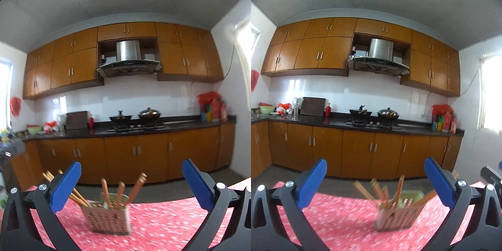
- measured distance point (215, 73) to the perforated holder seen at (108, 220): 2.149 m
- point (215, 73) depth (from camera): 1.396 m
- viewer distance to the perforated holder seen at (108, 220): 0.256 m
